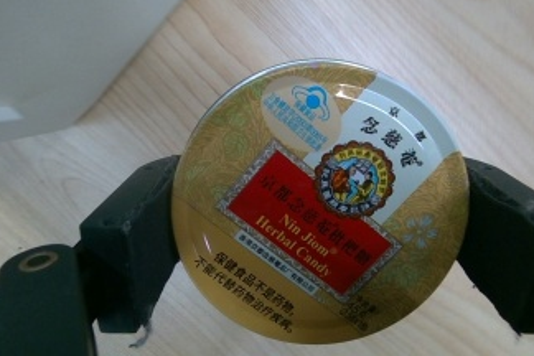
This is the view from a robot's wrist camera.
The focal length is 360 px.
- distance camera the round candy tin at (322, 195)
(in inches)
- ~3.0 in
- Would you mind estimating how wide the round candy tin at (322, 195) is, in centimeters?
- ~6.4 cm
